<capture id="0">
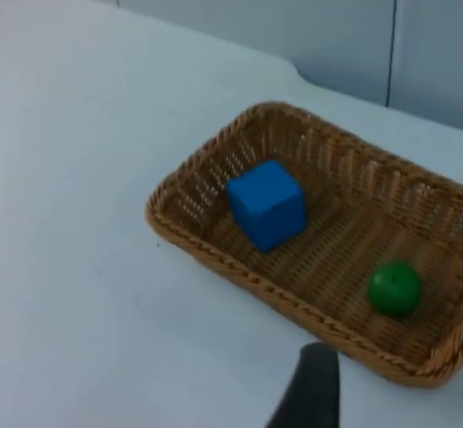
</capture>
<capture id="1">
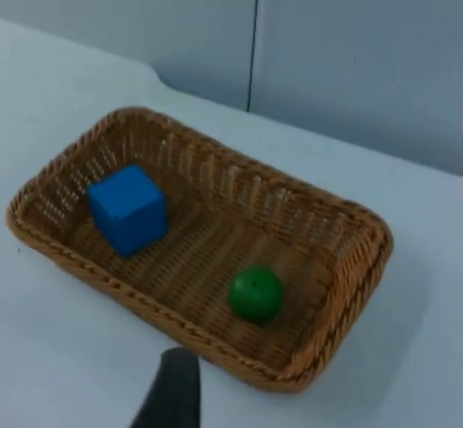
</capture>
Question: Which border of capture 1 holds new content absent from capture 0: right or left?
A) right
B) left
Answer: A) right

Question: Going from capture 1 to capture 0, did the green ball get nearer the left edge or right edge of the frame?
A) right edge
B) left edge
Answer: A) right edge

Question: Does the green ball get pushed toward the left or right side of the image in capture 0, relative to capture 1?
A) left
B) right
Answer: B) right

